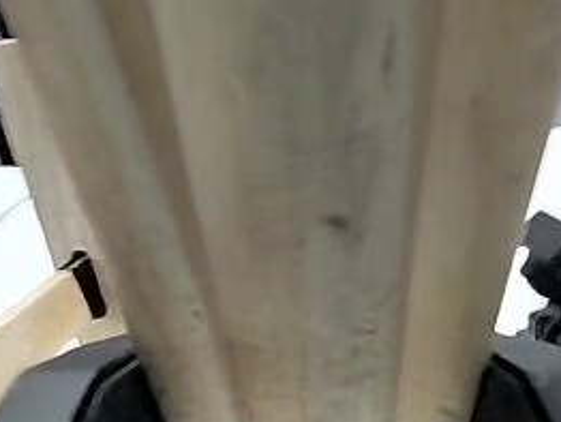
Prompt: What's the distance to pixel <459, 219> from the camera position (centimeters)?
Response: ~6.3 cm.

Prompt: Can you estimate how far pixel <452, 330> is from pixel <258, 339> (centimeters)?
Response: ~2.2 cm.

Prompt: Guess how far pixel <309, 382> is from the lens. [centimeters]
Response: ~7.5 cm.

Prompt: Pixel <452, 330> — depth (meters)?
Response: ~0.072 m.

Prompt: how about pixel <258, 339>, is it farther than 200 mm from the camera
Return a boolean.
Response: False

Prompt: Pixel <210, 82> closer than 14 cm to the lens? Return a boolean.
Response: True

